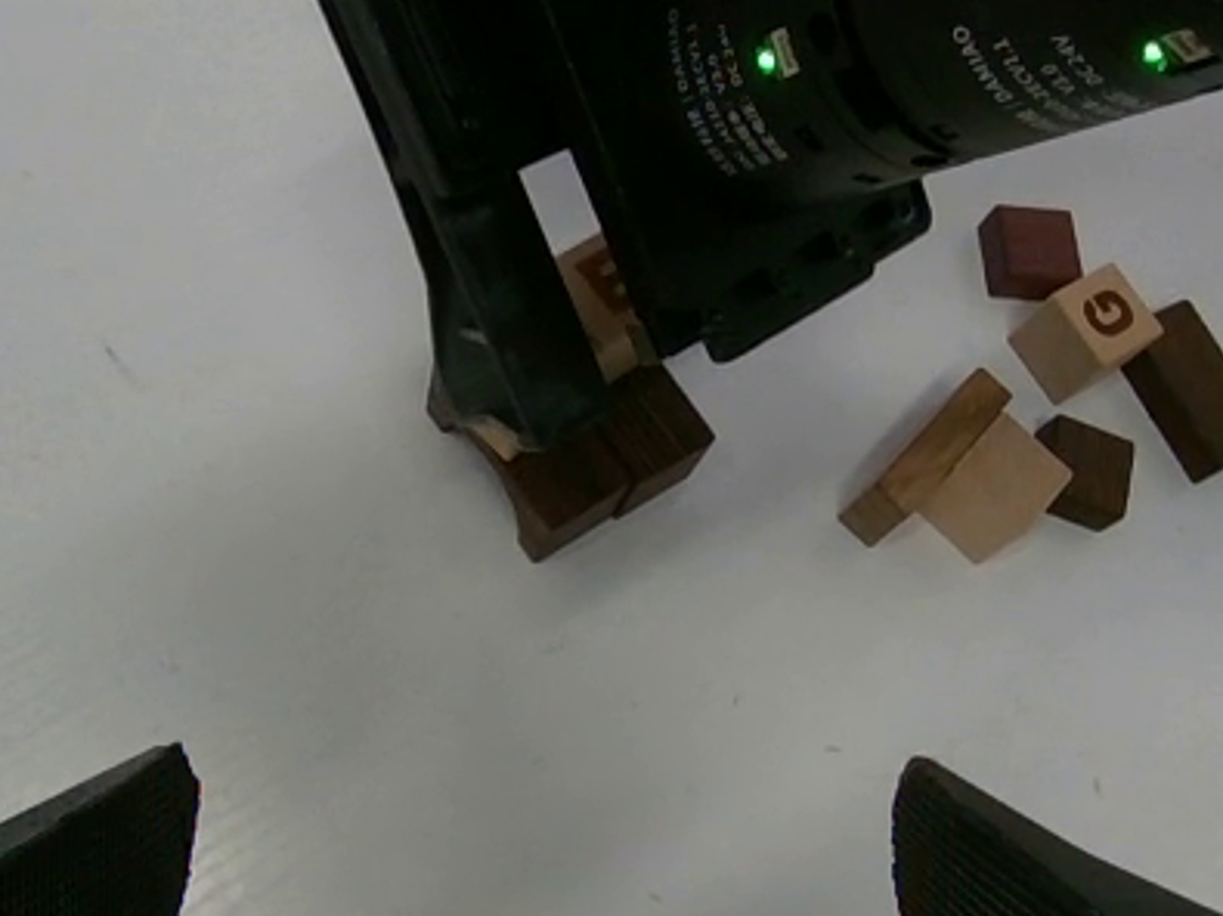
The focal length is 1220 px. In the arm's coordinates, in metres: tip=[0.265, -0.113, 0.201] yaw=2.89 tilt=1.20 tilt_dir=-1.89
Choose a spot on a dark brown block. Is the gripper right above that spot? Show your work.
Dark brown block: at (1184, 375)
Spot straight below the gripper: (435, 908)
Offset right in the image ~ 0.247 m
Offset up in the image ~ 0.186 m
Image right, in the arm's axes = (cos(yaw), sin(yaw)) = (cos(2.89), sin(2.89)) = (-0.969, 0.249)
Image up, in the arm's axes = (-sin(yaw), cos(yaw)) = (-0.249, -0.969)
Move = offset right * image right + offset up * image up = 0.247 * (-0.969, 0.249) + 0.186 * (-0.249, -0.969) = (-0.286, -0.119) m
New position = tip + move = (0.265, -0.113) + (-0.286, -0.119) = (-0.021, -0.232) m
Length of the move = sqrt((-0.286)**2 + (-0.119)**2) = 0.310 m
Lined up (within 0.02 m)? 0.310 >= 0.02, so no
